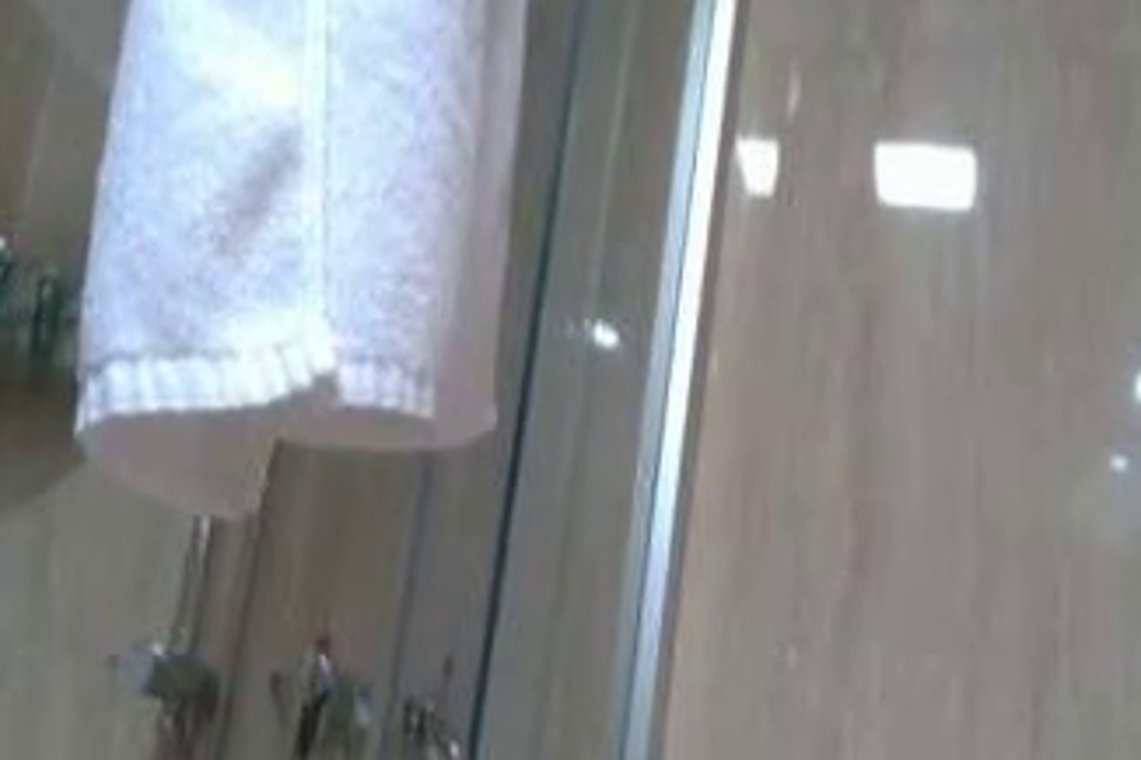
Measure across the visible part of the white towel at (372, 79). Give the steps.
True size ≈ 17.3 cm
Edge pixels: (123, 59), (514, 91)
Size in the image = sqrt((514 - 123)^2 + (91 - 59)^2) = 392 px
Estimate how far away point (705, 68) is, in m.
1.194
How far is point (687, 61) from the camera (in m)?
1.191
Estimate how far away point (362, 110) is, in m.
0.475
